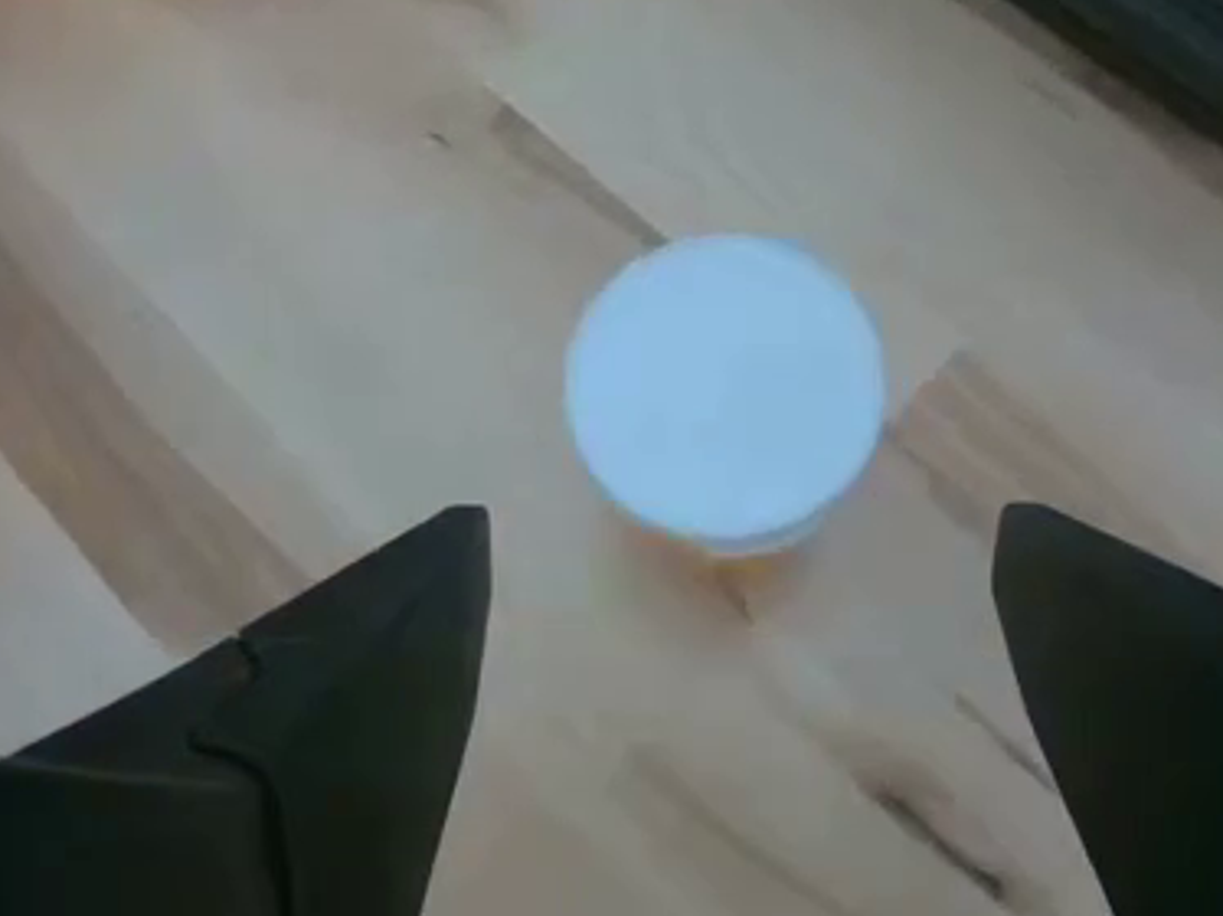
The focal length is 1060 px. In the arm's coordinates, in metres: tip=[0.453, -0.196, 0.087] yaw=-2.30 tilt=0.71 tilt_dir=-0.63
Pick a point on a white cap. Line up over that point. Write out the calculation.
White cap: at (724, 390)
Spot straight below the gripper: (742, 633)
Error right in the image: about -0.002 m
Error up in the image: about 0.026 m
Image right, in the arm's axes = (cos(yaw), sin(yaw)) = (cos(-2.30), sin(-2.30)) = (-0.666, -0.746)
Image up, in the arm's axes = (-sin(yaw), cos(yaw)) = (0.746, -0.666)
Move = error right * image right + error up * image up = -0.002 * (-0.666, -0.746) + 0.026 * (0.746, -0.666) = (0.021, -0.016) m
Target = tip + move = (0.453, -0.196) + (0.021, -0.016) = (0.474, -0.212) m
Distance to move = sqrt(0.021^2 + (-0.016)^2) = 0.026 m
Lined up before moving (within 0.02 m)? 0.026 >= 0.02, so no
